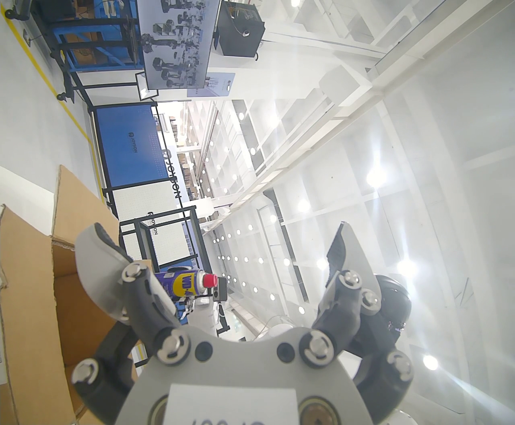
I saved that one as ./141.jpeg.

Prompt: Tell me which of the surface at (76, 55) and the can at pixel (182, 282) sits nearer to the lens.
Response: the can at pixel (182, 282)

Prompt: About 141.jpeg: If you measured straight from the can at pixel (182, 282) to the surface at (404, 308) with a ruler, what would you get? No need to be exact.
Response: ~0.7 meters

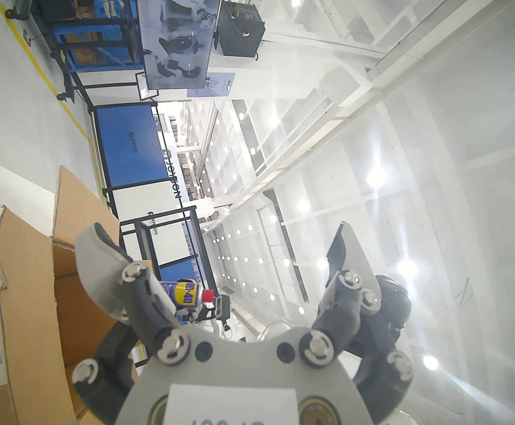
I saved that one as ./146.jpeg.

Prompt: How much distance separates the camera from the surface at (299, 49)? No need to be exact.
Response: ~3.1 meters

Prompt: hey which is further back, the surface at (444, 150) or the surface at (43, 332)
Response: the surface at (444, 150)

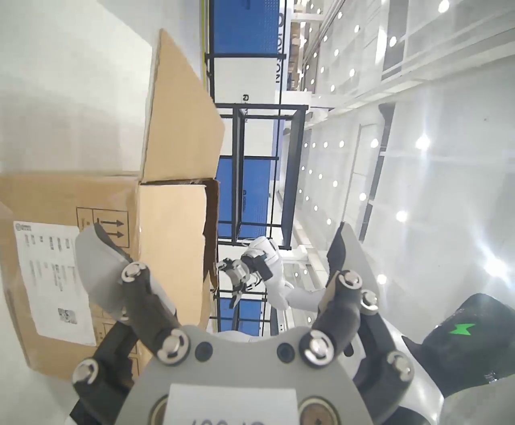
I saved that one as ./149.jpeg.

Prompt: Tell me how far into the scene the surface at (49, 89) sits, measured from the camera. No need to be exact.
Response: ~0.2 meters

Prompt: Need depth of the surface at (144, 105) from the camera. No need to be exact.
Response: ~0.4 meters

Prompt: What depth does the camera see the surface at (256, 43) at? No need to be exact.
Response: ~2.6 meters

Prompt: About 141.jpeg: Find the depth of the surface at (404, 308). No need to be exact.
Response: ~0.6 meters

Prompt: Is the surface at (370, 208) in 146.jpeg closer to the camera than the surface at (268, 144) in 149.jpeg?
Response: no

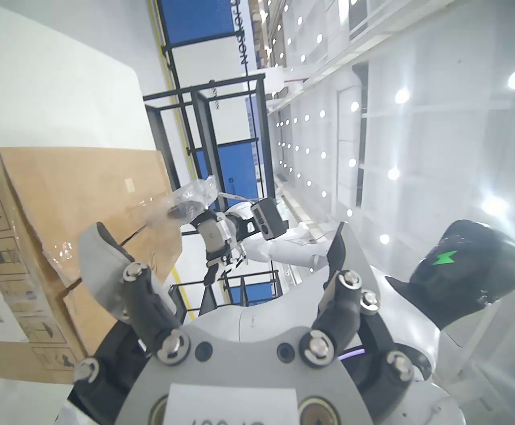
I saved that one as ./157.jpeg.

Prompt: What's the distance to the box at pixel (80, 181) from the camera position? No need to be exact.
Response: ~0.2 meters

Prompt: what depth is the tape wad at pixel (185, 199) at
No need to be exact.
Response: ~0.3 meters

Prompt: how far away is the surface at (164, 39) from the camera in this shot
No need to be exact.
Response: ~2.5 meters

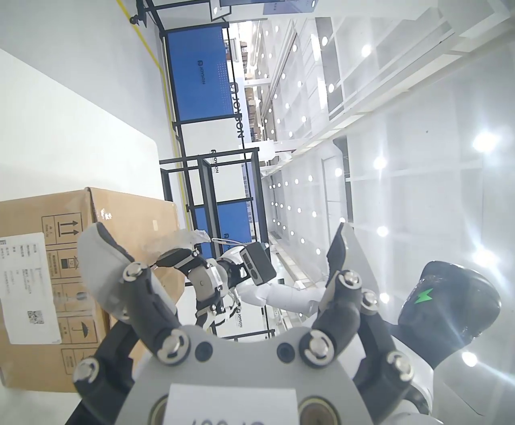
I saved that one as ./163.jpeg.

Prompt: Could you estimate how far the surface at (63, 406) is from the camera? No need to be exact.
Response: ~0.3 meters

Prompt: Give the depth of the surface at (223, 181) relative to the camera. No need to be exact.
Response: ~3.3 meters

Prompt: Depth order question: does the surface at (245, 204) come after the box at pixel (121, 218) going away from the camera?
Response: yes

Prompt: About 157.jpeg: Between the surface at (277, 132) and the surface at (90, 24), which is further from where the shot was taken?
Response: the surface at (277, 132)

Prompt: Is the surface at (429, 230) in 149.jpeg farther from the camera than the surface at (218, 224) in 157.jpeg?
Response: yes

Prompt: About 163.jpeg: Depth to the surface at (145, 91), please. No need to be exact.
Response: ~2.2 meters

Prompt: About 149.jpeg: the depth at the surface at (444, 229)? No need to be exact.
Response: ~3.1 meters

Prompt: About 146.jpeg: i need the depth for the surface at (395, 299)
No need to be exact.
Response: ~0.6 meters

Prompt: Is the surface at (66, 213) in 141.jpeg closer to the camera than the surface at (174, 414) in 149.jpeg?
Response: no

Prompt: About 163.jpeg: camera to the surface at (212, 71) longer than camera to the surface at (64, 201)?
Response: yes

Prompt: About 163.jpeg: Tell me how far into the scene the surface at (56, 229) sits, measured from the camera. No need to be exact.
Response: ~0.2 meters

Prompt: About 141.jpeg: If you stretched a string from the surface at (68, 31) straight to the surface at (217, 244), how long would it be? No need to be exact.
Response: ~5.6 meters

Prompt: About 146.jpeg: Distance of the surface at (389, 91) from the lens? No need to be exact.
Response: ~2.8 meters

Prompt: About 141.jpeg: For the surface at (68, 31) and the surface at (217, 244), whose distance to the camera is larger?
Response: the surface at (217, 244)

